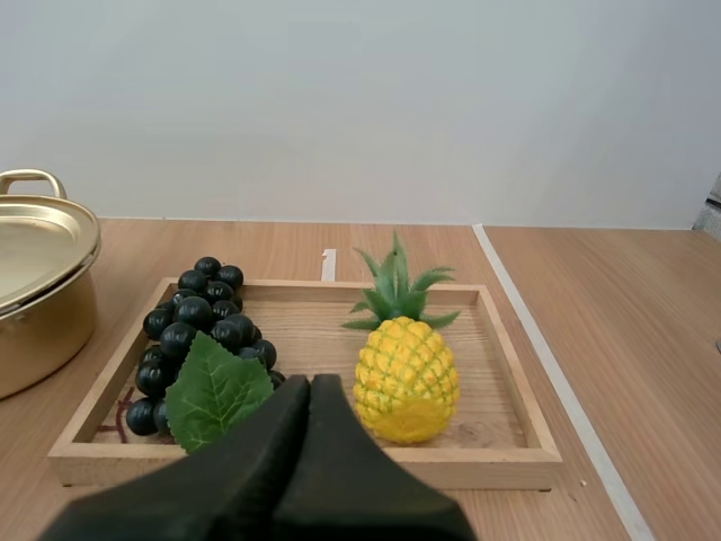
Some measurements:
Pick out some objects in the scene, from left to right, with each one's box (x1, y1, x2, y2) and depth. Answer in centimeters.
1. gold metal pot: [0, 169, 100, 398], 29.3 cm
2. wooden tray: [48, 278, 561, 489], 25.5 cm
3. yellow toy pineapple: [344, 234, 460, 443], 21.4 cm

